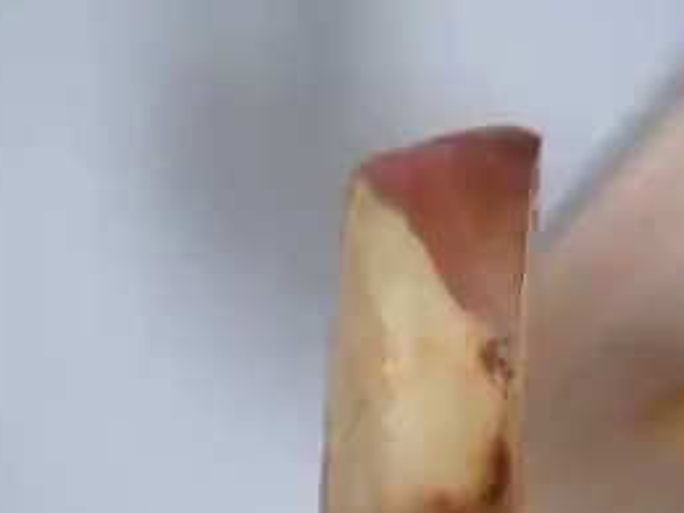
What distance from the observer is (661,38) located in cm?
17.5

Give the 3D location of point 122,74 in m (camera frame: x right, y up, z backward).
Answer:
(-0.061, 0.050, -0.254)

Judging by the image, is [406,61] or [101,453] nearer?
[406,61]

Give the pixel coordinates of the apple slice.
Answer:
[430,488]

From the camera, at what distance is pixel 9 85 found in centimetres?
28.1

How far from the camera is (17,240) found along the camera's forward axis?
11.31 inches

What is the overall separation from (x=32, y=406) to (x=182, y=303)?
0.079m

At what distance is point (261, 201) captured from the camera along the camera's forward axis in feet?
0.754

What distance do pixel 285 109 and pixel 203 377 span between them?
76 millimetres

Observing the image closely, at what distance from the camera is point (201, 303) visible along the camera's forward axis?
24.5 centimetres

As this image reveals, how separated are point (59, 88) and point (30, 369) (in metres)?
0.090

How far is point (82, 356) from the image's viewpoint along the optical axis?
273 mm

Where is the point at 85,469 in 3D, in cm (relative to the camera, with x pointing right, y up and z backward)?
(-8.1, -6.7, -27.7)

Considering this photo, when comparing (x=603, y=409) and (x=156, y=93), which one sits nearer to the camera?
(x=603, y=409)

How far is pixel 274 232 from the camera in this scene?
229mm

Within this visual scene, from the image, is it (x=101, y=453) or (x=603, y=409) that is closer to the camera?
(x=603, y=409)

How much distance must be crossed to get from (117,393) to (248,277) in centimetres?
6.3

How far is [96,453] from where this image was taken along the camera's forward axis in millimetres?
274
